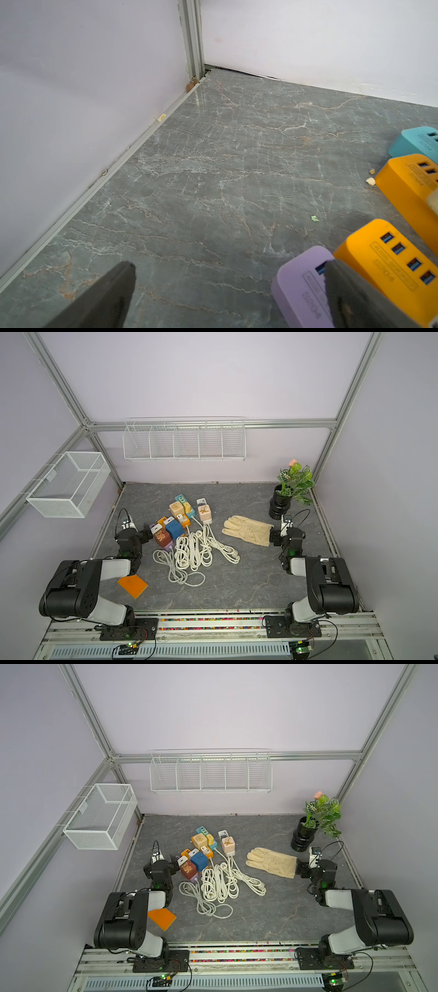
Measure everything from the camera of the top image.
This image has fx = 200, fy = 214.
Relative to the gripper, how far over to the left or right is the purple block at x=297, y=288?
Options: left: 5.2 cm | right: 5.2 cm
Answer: right: 5.2 cm
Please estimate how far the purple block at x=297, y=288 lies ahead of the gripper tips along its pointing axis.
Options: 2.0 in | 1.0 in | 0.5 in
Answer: 1.0 in
